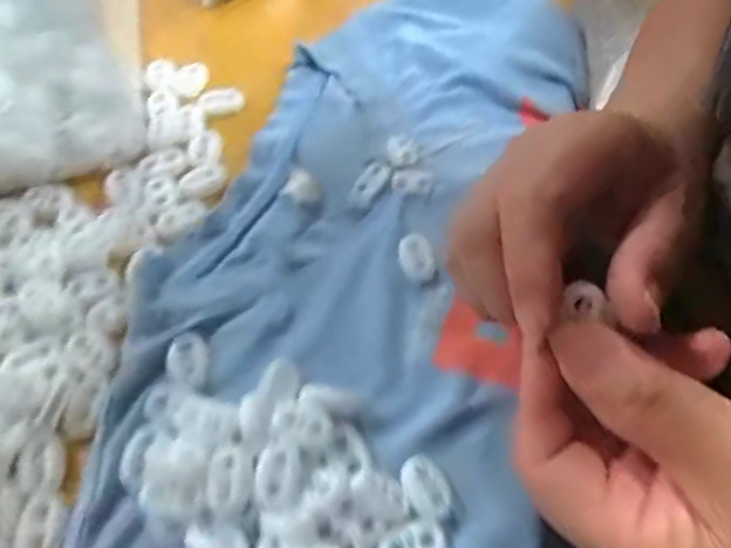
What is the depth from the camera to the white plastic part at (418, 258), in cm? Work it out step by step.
Opposite edges: (406, 235), (428, 282)
Actual span across the line of sight ≈ 2.2 cm
Span in pixels = √((428 - 406)² + (282 - 235)²) = 52 px
Focal length ≈ 680 px
Depth = focal length × actual span / span in pixels = 680 × 2.2 / 52 = 28.8 cm
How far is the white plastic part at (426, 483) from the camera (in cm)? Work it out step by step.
Opposite edges: (407, 459), (445, 518)
Actual span across the line of sight ≈ 2.4 cm
Span in pixels = √((445 - 407)² + (518 - 459)²) = 70 px
Depth = focal length × actual span / span in pixels = 680 × 2.4 / 70 = 23.3 cm
